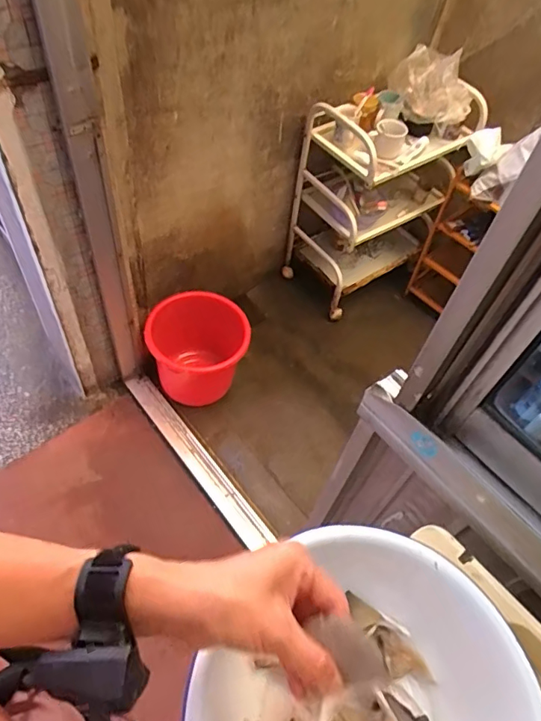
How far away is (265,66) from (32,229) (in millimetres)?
786

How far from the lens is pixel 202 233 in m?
1.669

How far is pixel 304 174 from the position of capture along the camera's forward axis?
178.4cm

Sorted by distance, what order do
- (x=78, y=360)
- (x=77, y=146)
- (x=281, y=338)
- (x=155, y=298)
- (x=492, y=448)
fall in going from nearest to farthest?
(x=492, y=448)
(x=77, y=146)
(x=78, y=360)
(x=155, y=298)
(x=281, y=338)

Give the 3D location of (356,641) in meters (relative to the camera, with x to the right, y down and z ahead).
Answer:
(0.059, 0.191, 0.342)

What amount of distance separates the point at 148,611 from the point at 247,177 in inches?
59.64

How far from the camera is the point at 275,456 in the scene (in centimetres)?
164.0

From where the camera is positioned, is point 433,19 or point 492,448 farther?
point 433,19

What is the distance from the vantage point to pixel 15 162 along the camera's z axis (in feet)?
3.182

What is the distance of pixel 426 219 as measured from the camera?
2.021 m

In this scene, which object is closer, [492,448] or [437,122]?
[492,448]

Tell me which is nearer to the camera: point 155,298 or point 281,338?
point 155,298

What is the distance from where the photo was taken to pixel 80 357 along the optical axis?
150.7 cm

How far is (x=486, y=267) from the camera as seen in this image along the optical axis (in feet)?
1.275

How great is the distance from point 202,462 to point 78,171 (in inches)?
37.07

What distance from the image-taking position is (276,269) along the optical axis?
6.915 feet

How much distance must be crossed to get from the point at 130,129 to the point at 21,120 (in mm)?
312

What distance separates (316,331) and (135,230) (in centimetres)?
97.7

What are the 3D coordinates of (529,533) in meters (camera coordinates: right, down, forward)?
(0.276, 0.183, 0.527)

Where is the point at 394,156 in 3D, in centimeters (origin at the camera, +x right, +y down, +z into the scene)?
(40.7, -67.2, 156.6)

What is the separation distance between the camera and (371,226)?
1725mm

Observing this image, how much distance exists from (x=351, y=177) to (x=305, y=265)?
0.403 metres

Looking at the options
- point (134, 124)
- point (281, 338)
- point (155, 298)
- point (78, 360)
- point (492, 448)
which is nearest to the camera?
point (492, 448)
